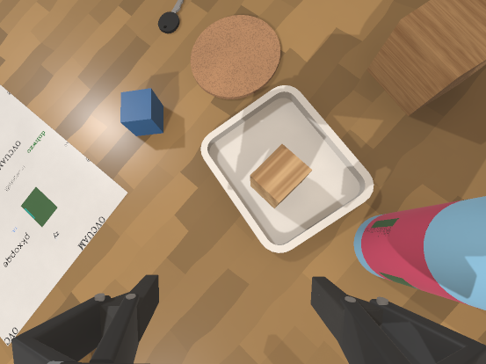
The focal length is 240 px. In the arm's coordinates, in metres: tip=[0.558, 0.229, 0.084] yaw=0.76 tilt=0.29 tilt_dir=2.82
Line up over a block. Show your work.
Block: pixel (279, 176)
Spot straight below the gripper: (241, 270)
Gap right in the image: about 0.033 m
Gap up in the image: about 0.081 m
Image right, in the arm's axes = (cos(yaw), sin(yaw)) = (cos(0.76), sin(0.76)) = (0.725, 0.689)
Image up, in the arm's axes = (-sin(yaw), cos(yaw)) = (-0.689, 0.725)
Move = gap right * image right + gap up * image up = 0.033 * (0.725, 0.689) + 0.081 * (-0.689, 0.725) = (-0.032, 0.081) m
Target = tip + move = (0.558, 0.229) + (-0.032, 0.081) = (0.526, 0.310) m
Distance to move = sqrt((-0.032)^2 + 0.081^2) = 0.087 m
Lined up already (within 0.02 m)? 0.087 >= 0.02, so no
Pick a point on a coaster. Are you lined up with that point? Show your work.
Coaster: pixel (235, 56)
Spot straight below the gripper: (241, 270)
Gap right in the image: about -0.004 m
Gap up in the image: about 0.223 m
Image right, in the arm's axes = (cos(yaw), sin(yaw)) = (cos(0.76), sin(0.76)) = (0.725, 0.689)
Image up, in the arm's axes = (-sin(yaw), cos(yaw)) = (-0.689, 0.725)
Move = gap right * image right + gap up * image up = -0.004 * (0.725, 0.689) + 0.223 * (-0.689, 0.725) = (-0.157, 0.159) m
Target = tip + move = (0.558, 0.229) + (-0.157, 0.159) = (0.401, 0.388) m
Distance to move = sqrt((-0.157)^2 + 0.159^2) = 0.223 m
Lined up (within 0.02 m)? 0.223 >= 0.02, so no
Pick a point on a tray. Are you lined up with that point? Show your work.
Tray: pixel (308, 141)
Spot straight below the gripper: (241, 270)
Gap right in the image: about 0.067 m
Gap up in the image: about 0.124 m
Image right, in the arm's axes = (cos(yaw), sin(yaw)) = (cos(0.76), sin(0.76)) = (0.725, 0.689)
Image up, in the arm's axes = (-sin(yaw), cos(yaw)) = (-0.689, 0.725)
Move = gap right * image right + gap up * image up = 0.067 * (0.725, 0.689) + 0.124 * (-0.689, 0.725) = (-0.037, 0.136) m
Target = tip + move = (0.558, 0.229) + (-0.037, 0.136) = (0.521, 0.365) m
Distance to move = sqrt((-0.037)^2 + 0.136^2) = 0.141 m
Lined up (within 0.02 m)? 0.141 >= 0.02, so no
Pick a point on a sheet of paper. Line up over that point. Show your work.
Sheet of paper: pixel (10, 200)
Spot straight below the gripper: (241, 270)
Gap right in the image: about -0.271 m
Gap up in the image: about 0.072 m
Image right, in the arm's axes = (cos(yaw), sin(yaw)) = (cos(0.76), sin(0.76)) = (0.725, 0.689)
Image up, in the arm's axes = (-sin(yaw), cos(yaw)) = (-0.689, 0.725)
Move = gap right * image right + gap up * image up = -0.271 * (0.725, 0.689) + 0.072 * (-0.689, 0.725) = (-0.246, -0.135) m
Target = tip + move = (0.558, 0.229) + (-0.246, -0.135) = (0.312, 0.094) m
Distance to move = sqrt((-0.246)^2 + (-0.135)^2) = 0.281 m
Lined up already (within 0.02 m)? 0.281 >= 0.02, so no
